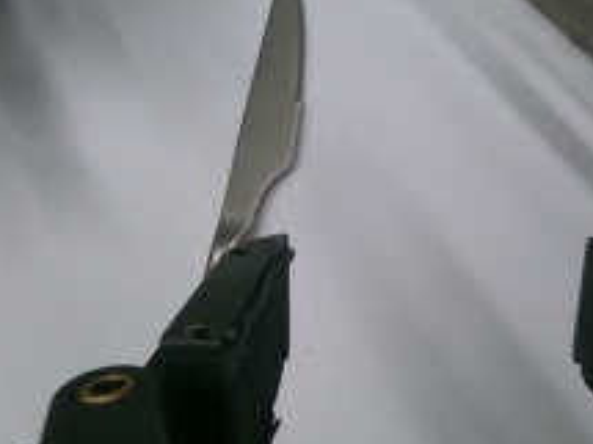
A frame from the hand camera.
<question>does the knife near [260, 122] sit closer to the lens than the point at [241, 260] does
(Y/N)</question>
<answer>N</answer>
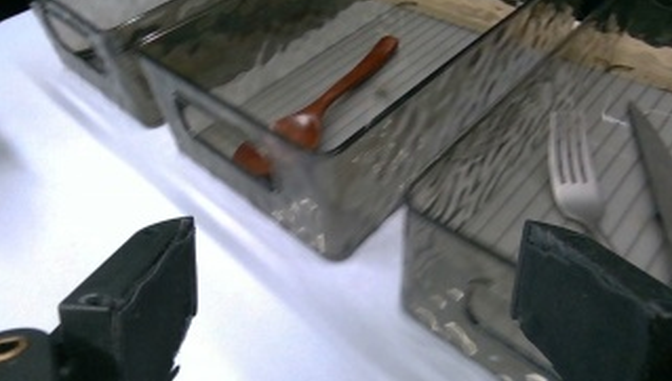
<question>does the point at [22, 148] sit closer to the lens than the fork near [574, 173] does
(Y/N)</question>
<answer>N</answer>
